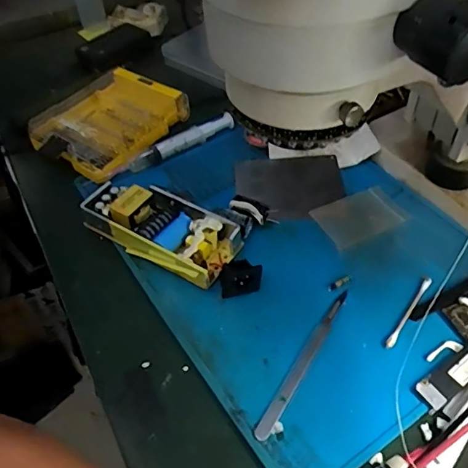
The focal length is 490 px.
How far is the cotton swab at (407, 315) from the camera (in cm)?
35.7
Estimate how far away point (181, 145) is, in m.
0.492
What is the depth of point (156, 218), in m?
0.397
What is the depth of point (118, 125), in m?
0.504
